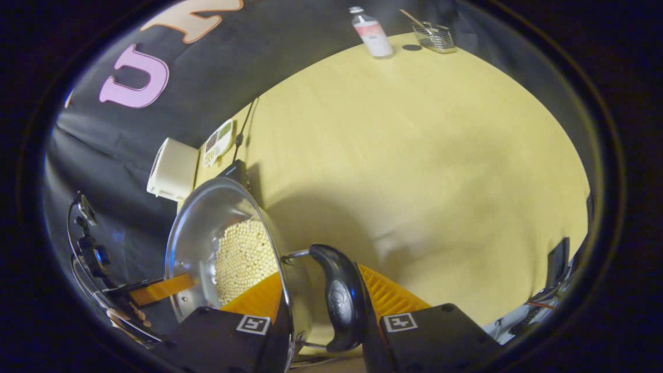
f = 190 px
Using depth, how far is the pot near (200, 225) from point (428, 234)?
Best guess: 33.6 cm.

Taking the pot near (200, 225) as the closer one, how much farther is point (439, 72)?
4.4 cm farther.

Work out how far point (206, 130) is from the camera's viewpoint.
Maybe 54.8 cm.

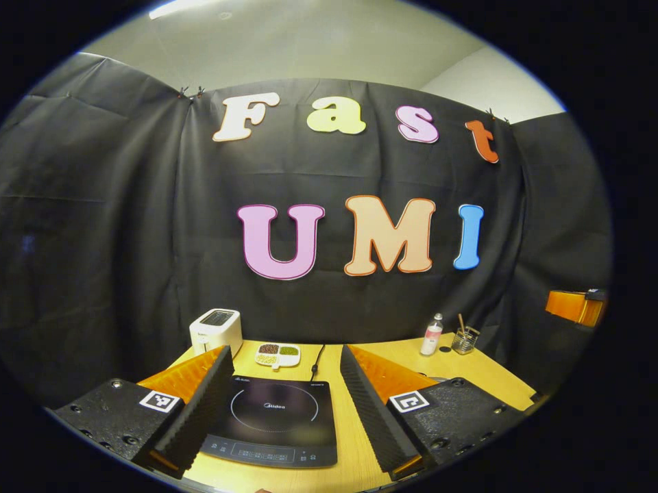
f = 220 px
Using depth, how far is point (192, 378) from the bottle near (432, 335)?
Best guess: 76.4 cm.

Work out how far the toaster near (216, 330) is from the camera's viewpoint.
Maybe 53.3 cm.

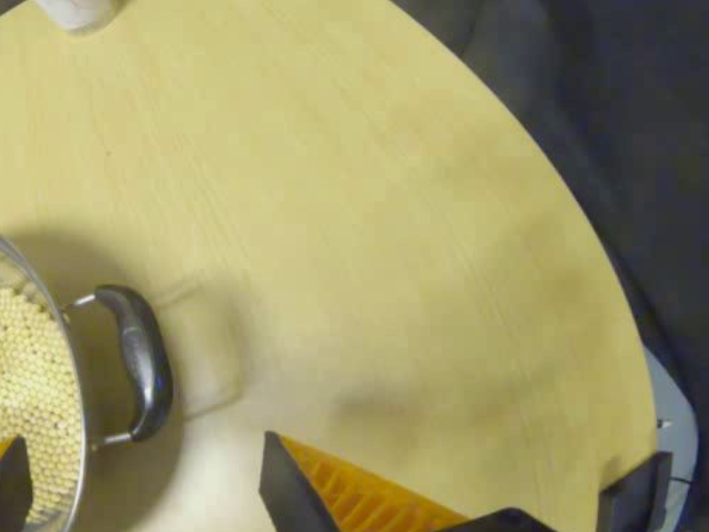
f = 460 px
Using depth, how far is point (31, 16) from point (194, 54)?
Best guess: 27.3 cm.

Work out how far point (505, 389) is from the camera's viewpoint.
Maybe 24.0 cm.

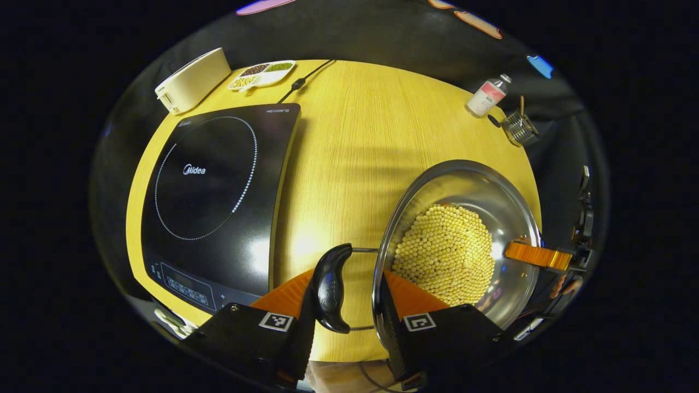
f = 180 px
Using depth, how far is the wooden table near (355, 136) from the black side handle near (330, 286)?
Best guess: 23.4 cm.

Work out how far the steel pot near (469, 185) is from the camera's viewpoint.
Maybe 16.9 cm.

